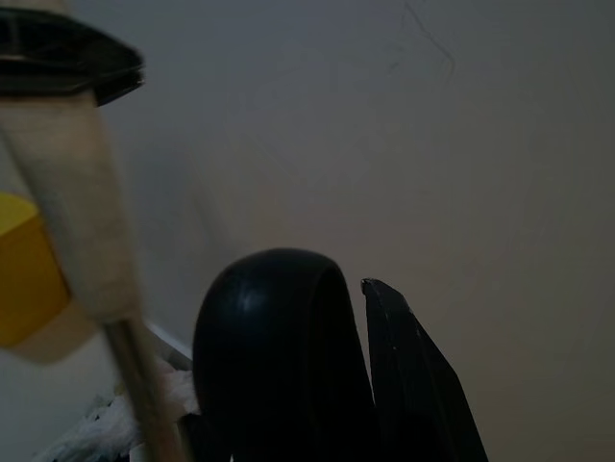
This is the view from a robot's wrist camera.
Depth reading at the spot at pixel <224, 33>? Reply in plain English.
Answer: It's roughly 13.3 in from the lens.
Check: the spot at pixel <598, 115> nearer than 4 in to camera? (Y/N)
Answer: N
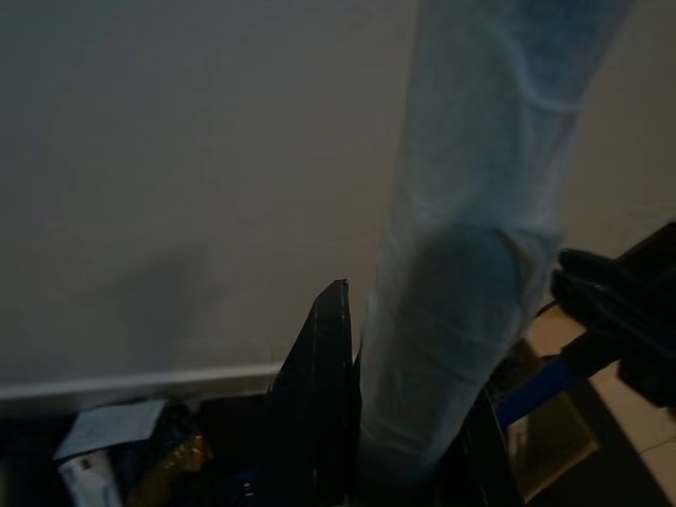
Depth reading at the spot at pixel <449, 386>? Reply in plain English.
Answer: It's roughly 2.4 in from the lens.
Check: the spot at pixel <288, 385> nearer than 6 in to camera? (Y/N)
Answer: Y
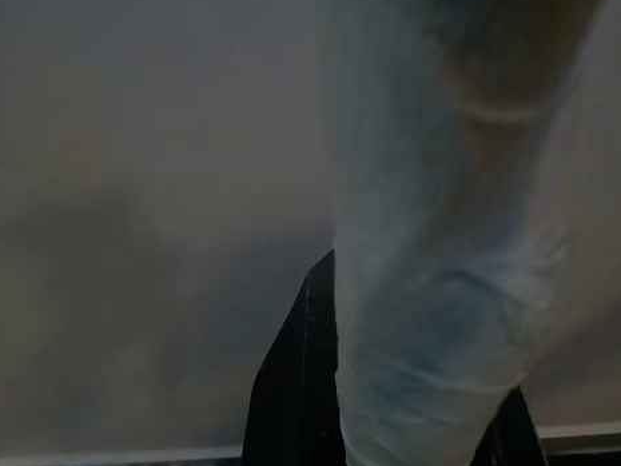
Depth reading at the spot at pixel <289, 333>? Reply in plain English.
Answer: It's roughly 3.2 in from the lens.
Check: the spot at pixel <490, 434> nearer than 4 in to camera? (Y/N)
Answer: Y
